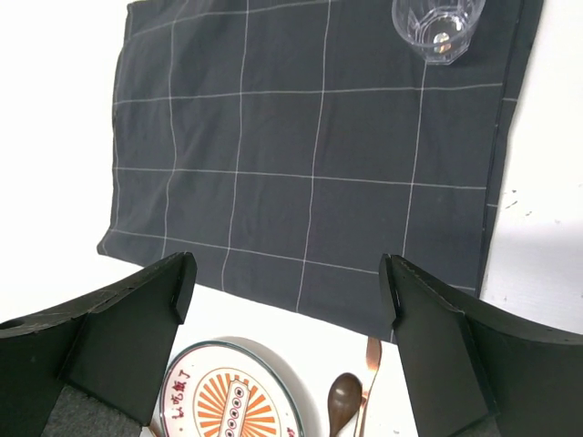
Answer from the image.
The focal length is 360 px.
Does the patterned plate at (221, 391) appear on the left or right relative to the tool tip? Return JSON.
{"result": "left"}
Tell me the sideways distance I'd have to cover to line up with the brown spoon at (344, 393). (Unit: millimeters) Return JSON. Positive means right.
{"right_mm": 51}
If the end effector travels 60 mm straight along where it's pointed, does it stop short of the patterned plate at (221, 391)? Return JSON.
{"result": false}
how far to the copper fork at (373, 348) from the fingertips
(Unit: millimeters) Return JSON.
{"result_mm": 247}
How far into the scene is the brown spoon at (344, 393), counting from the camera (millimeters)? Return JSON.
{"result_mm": 358}
